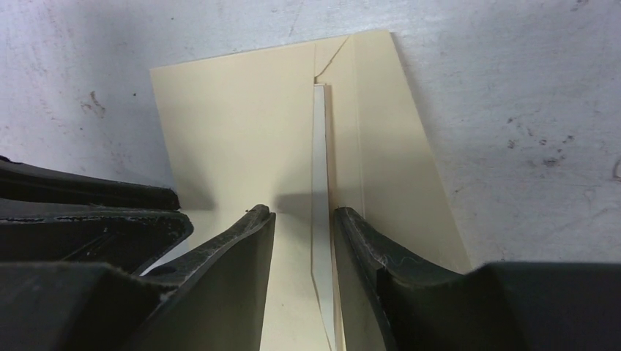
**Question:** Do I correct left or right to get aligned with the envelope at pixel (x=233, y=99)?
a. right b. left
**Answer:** b.

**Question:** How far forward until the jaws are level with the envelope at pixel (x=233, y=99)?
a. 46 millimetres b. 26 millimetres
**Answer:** a.

